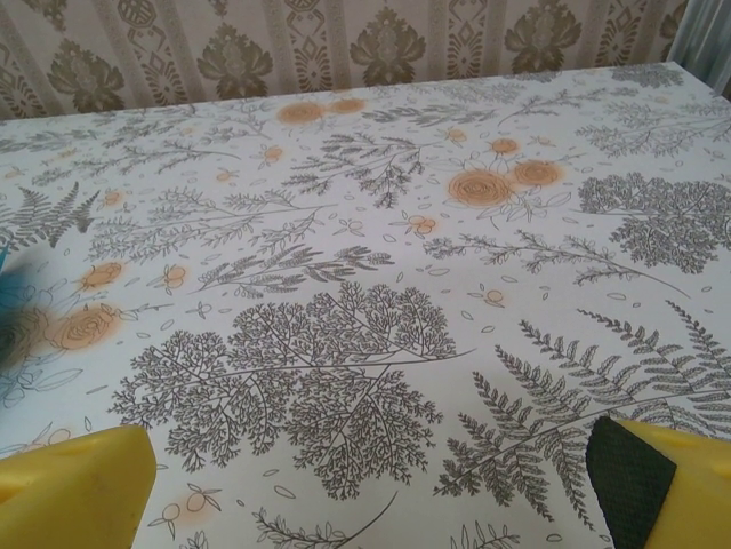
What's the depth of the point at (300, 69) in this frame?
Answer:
16.0 inches.
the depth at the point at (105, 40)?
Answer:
15.1 inches.
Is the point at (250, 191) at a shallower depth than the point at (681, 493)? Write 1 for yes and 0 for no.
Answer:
0
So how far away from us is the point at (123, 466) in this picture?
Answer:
3.3 inches.
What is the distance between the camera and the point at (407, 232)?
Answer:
10.4 inches.
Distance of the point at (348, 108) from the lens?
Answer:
15.0 inches.
